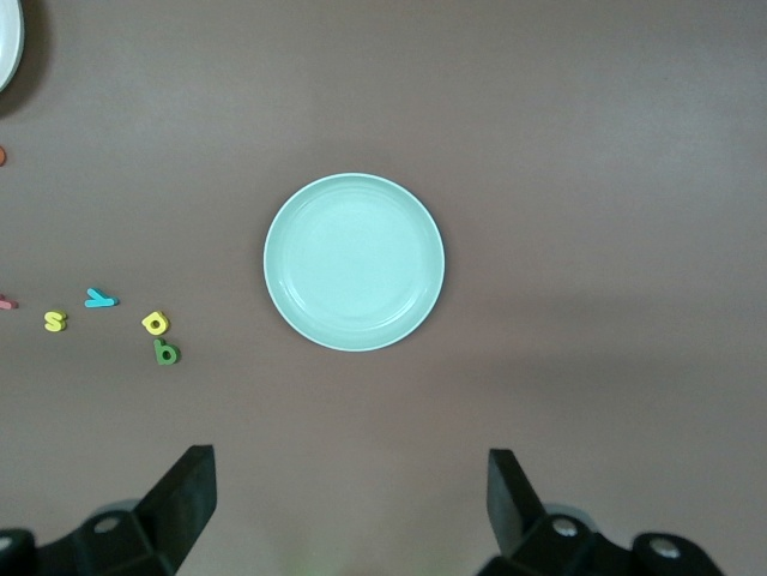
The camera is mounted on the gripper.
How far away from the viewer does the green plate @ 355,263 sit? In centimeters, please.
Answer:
Somewhere near 52.8 cm.
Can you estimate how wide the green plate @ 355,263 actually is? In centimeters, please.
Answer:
I'd estimate 20.0 cm.
